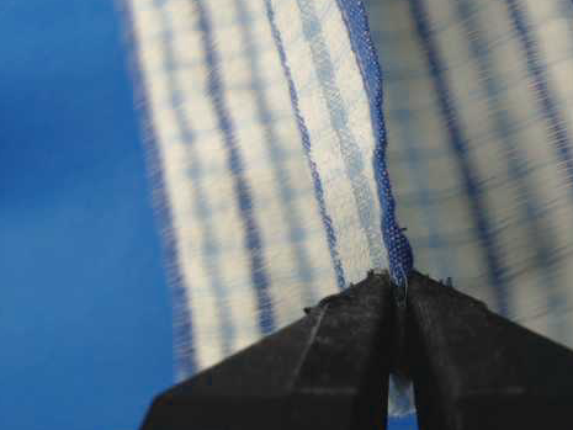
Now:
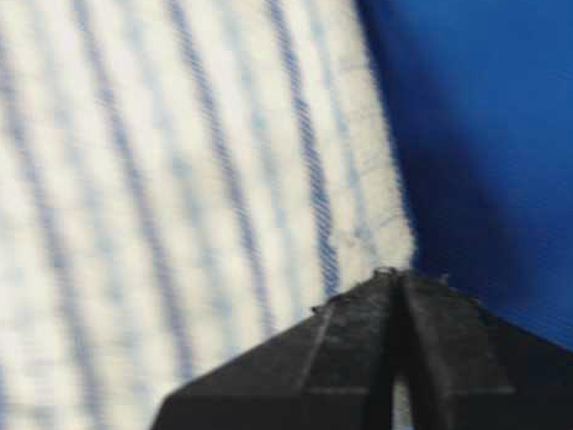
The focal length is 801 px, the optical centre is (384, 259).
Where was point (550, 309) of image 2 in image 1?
out of view
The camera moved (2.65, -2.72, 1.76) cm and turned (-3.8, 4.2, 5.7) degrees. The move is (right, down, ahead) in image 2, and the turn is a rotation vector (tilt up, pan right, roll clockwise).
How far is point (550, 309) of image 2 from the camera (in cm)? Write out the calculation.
Same point in image 1: out of view, so can't triangulate
Estimated depth ≈ 18.9 cm
